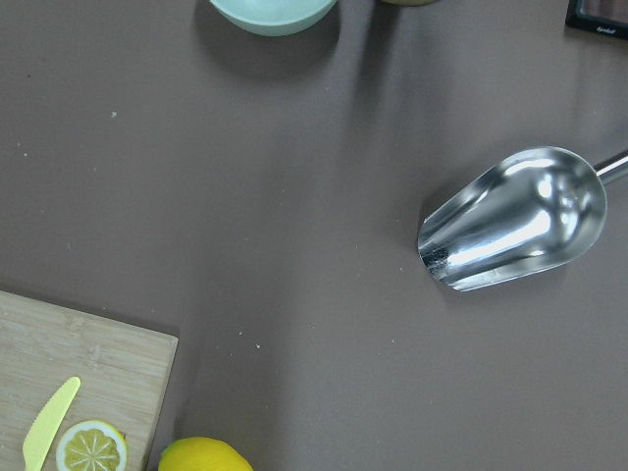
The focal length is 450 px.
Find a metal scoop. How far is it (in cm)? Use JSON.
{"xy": [528, 216], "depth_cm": 37.4}
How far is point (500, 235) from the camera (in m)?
0.378
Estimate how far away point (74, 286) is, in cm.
40.6
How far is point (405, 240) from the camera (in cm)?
40.4
